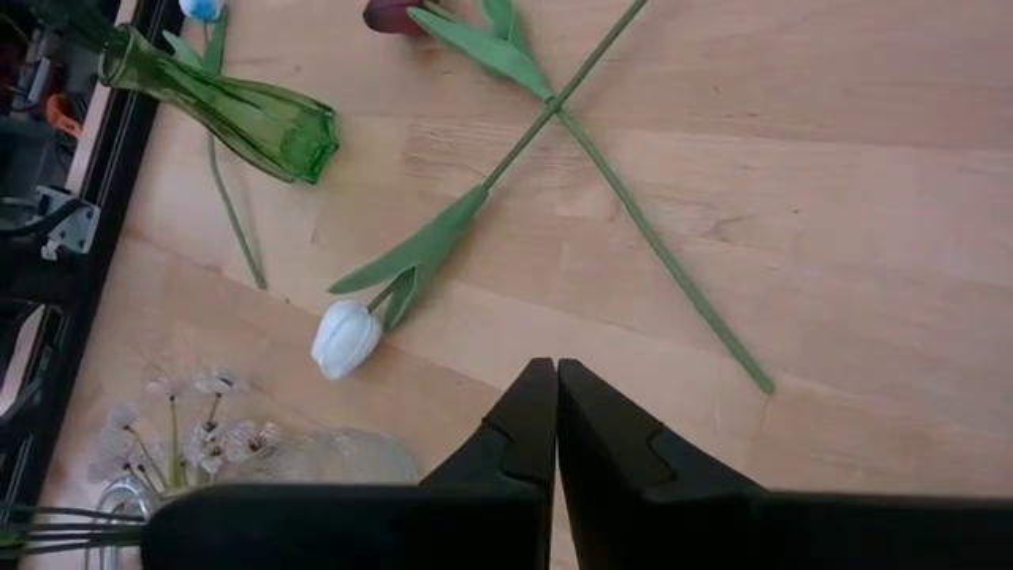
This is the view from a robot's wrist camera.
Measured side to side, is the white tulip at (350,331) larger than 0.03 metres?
yes

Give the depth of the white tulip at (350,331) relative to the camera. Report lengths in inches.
The camera is 11.3 inches from the white tulip at (350,331).

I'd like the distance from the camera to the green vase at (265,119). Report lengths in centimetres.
About 32.8 centimetres.

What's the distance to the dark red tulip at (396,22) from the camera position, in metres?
0.319 metres from the camera.

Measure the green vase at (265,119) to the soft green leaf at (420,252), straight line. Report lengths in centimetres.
It comes to 14.9 centimetres.

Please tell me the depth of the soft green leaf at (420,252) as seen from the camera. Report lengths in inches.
It's 11.0 inches away.

